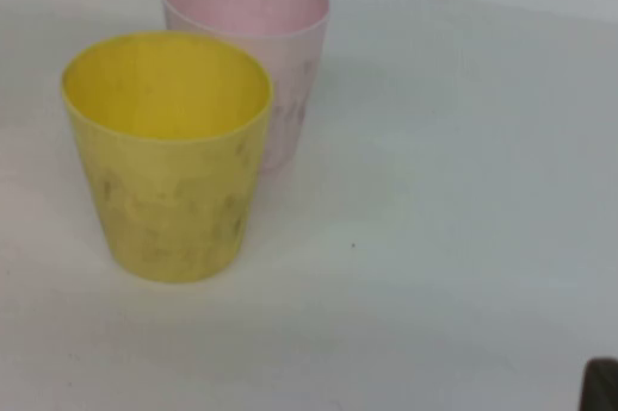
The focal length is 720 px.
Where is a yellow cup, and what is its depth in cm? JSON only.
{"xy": [171, 151], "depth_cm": 24.7}
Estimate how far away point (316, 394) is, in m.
0.278
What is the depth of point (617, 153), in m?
0.434
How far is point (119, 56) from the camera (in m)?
0.292
